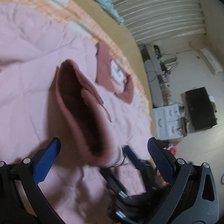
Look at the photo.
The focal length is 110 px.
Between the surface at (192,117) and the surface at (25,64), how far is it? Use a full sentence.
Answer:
The surface at (25,64) and the surface at (192,117) sit about 2.1 meters from each other.
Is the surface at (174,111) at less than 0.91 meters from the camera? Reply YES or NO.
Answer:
NO
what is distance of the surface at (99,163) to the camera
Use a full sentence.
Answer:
The distance between the lens and the surface at (99,163) is 0.1 meters.
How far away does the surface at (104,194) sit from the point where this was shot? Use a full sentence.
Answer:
The distance between the lens and the surface at (104,194) is 0.2 meters.
